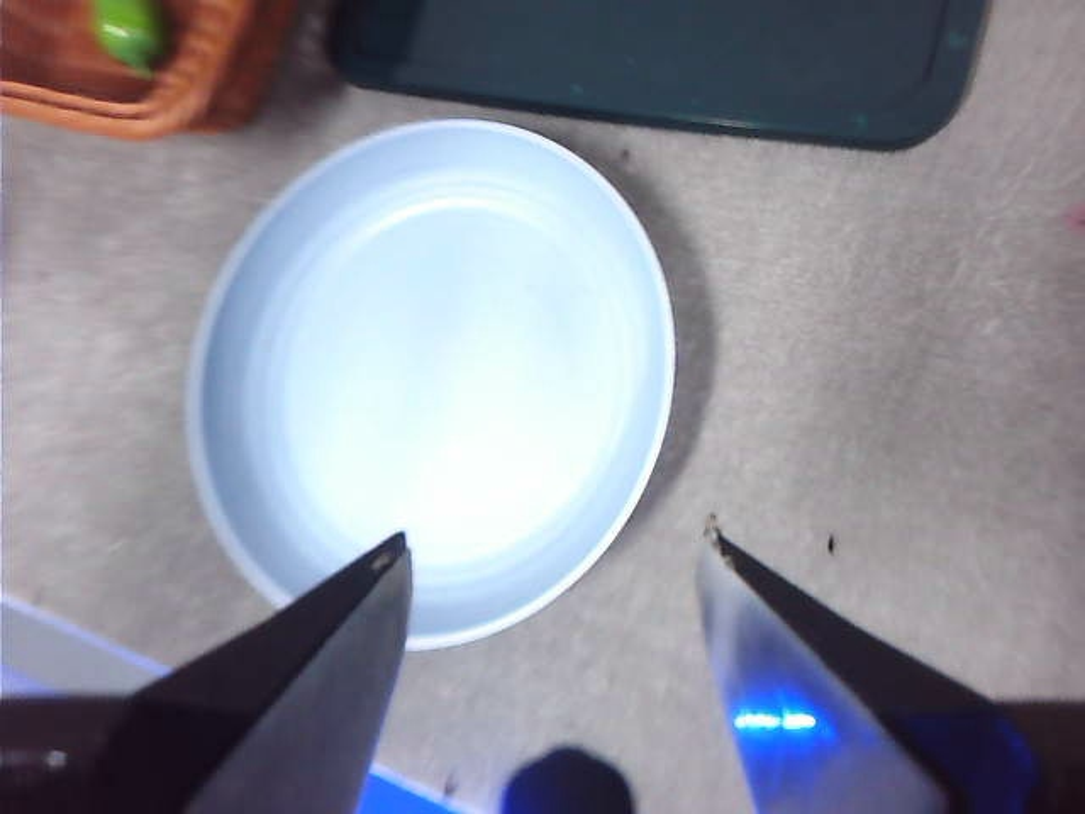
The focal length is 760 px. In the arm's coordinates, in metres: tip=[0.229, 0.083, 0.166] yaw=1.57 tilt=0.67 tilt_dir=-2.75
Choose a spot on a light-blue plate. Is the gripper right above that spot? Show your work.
Light-blue plate: at (433, 363)
Spot straight below the gripper: (682, 592)
Error right in the picture ≈ -0.099 m
Error up in the picture ≈ 0.090 m
Picture right, in the arm's axes = (cos(yaw), sin(yaw)) = (cos(1.57), sin(1.57)) = (0.001, 1.000)
Picture up, in the arm's axes = (-sin(yaw), cos(yaw)) = (-1.000, 0.001)
Move = error right × picture right + error up × picture up = -0.099 × (0.001, 1.000) + 0.090 × (-1.000, 0.001) = (-0.090, -0.099) m
Goal = tip + move = (0.229, 0.083) + (-0.090, -0.099) = (0.139, -0.016) m
Distance to move = √((-0.090)² + (-0.099)²) = 0.134 m
Lined up (within 0.02 m)? 0.134 ≥ 0.02, so no
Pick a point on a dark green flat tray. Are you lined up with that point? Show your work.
Dark green flat tray: at (662, 70)
Spot straight below the gripper: (682, 592)
Error right in the picture ≈ -0.001 m
Error up in the picture ≈ 0.198 m
Picture right, in the arm's axes = (cos(yaw), sin(yaw)) = (cos(1.57), sin(1.57)) = (0.001, 1.000)
Picture up, in the arm's axes = (-sin(yaw), cos(yaw)) = (-1.000, 0.001)
Move = error right × picture right + error up × picture up = -0.001 × (0.001, 1.000) + 0.198 × (-1.000, 0.001) = (-0.198, -0.001) m
Goal = tip + move = (0.229, 0.083) + (-0.198, -0.001) = (0.031, 0.082) m
Distance to move = √((-0.198)² + (-0.001)²) = 0.198 m
Lined up (within 0.02 m)? 0.198 ≥ 0.02, so no
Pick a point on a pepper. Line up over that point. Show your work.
Pepper: at (127, 27)
Spot straight below the gripper: (682, 592)
Error right in the picture ≈ -0.239 m
Error up in the picture ≈ 0.246 m
Picture right, in the arm's axes = (cos(yaw), sin(yaw)) = (cos(1.57), sin(1.57)) = (0.001, 1.000)
Picture up, in the arm's axes = (-sin(yaw), cos(yaw)) = (-1.000, 0.001)
Move = error right × picture right + error up × picture up = -0.239 × (0.001, 1.000) + 0.246 × (-1.000, 0.001) = (-0.246, -0.239) m
Goal = tip + move = (0.229, 0.083) + (-0.246, -0.239) = (-0.017, -0.156) m
Distance to move = √((-0.246)² + (-0.239)²) = 0.343 m
Lined up before the move (within 0.02 m)? 0.343 ≥ 0.02, so no
